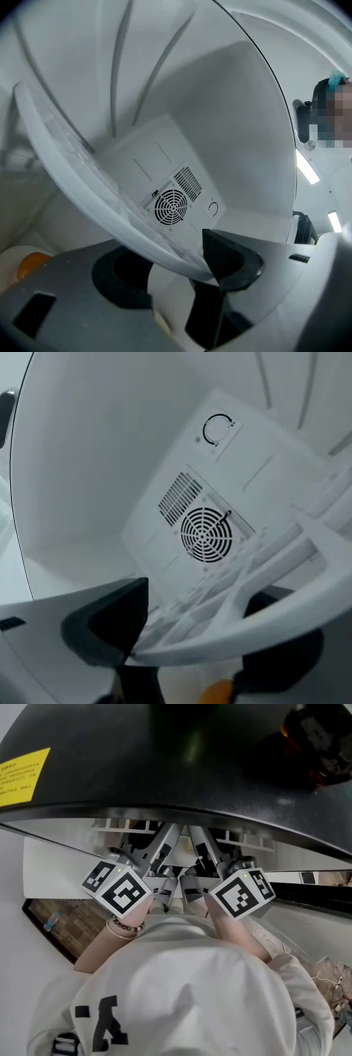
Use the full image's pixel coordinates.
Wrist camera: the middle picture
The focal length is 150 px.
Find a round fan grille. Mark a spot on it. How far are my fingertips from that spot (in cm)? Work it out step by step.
Where the fingertips would meet: pixel (180, 578), depth ≈ 10.7 cm
Round fan grille: pixel (207, 533), depth ≈ 20.6 cm
Forward = object depth − fingertip depth = 20.6 − 10.7 = 9.9 cm
Right of the fingertips ≈ 3.1 cm
Down from the fingertips ≈ -1.6 cm
Total distance = √(forward² + right² + down²) = √(9.9² + 3.1² + (-1.6)²) = 10.5 cm
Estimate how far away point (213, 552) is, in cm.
20.2
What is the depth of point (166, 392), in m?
0.157
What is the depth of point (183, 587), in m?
0.245
